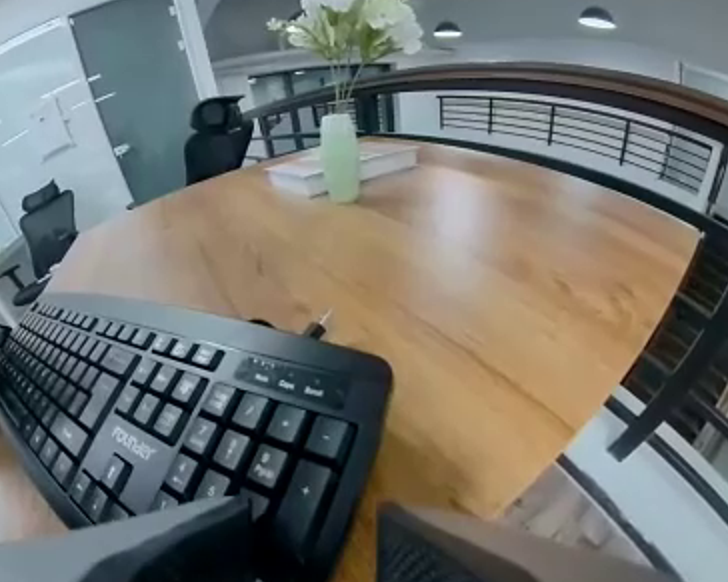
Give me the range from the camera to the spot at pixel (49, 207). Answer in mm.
1533
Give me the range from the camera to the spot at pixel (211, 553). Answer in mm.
54
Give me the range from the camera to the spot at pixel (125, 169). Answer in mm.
2183
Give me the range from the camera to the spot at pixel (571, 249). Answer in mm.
325
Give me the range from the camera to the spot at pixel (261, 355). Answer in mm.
121
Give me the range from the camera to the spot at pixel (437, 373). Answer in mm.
189
